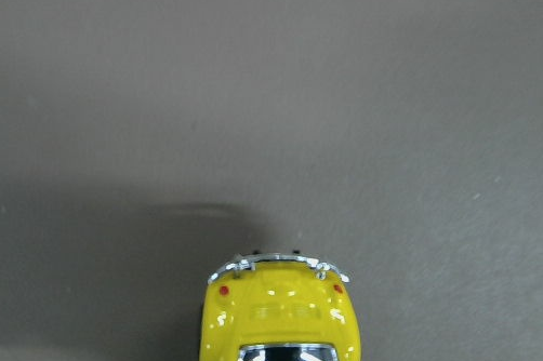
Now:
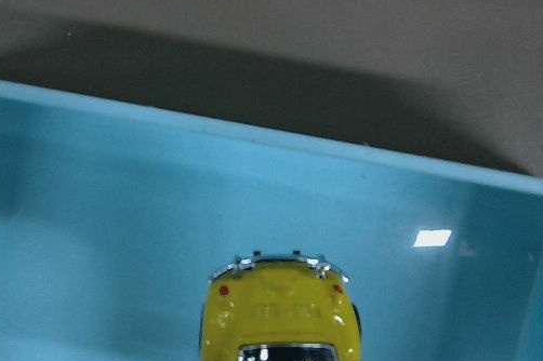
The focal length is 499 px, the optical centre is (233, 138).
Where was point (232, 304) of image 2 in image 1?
moved
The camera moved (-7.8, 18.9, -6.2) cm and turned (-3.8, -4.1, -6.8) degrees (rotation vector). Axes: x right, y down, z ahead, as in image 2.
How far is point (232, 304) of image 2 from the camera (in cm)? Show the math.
Same point in image 1: it moved, so can't triangulate
Estimated depth ≈ 13.8 cm
